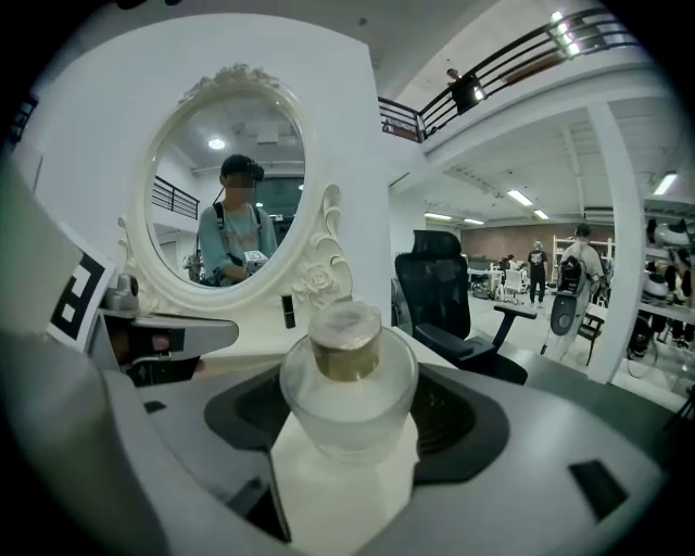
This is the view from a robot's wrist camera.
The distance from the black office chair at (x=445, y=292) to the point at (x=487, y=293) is 4241 mm.
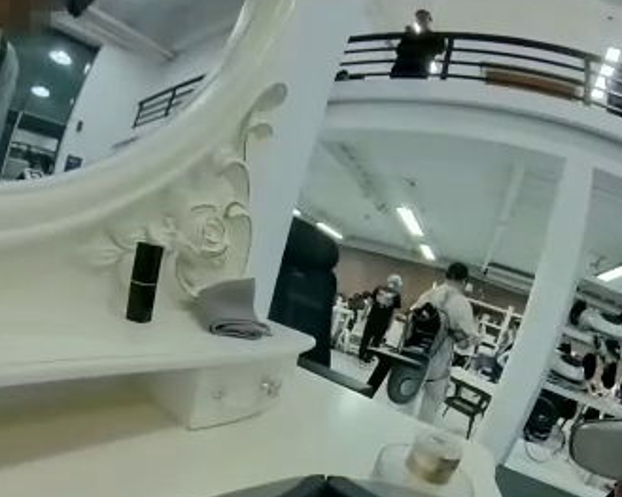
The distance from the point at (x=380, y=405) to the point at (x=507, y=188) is 3178 mm.
